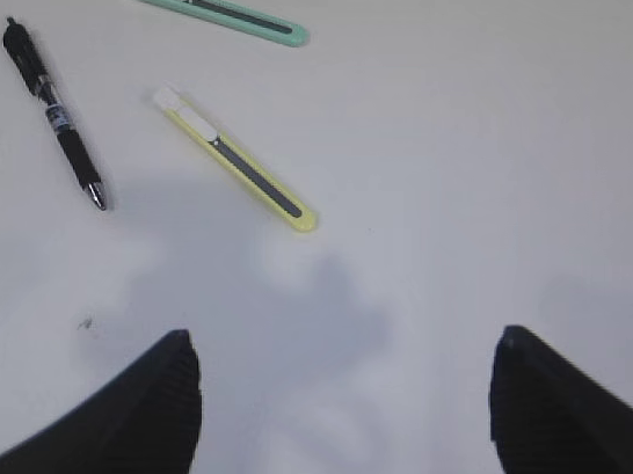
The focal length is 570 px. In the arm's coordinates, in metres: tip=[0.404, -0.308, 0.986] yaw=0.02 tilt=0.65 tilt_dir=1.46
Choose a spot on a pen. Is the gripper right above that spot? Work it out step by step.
Pen: at (17, 43)
Going straight down, the gripper lands at: (300, 349)
Gap right in the picture ≈ -0.175 m
Gap up in the picture ≈ 0.187 m
Picture right, in the arm's axes = (cos(yaw), sin(yaw)) = (cos(0.02), sin(0.02)) = (1.000, 0.020)
Picture up, in the arm's axes = (-sin(yaw), cos(yaw)) = (-0.020, 1.000)
Move = gap right × picture right + gap up × picture up = -0.175 × (1.000, 0.020) + 0.187 × (-0.020, 1.000) = (-0.179, 0.183) m
Target = tip + move = (0.404, -0.308) + (-0.179, 0.183) = (0.225, -0.125) m
Length of the move = √((-0.179)² + 0.183²) = 0.256 m
Lined up (within 0.02 m)? 0.256 ≥ 0.02, so no
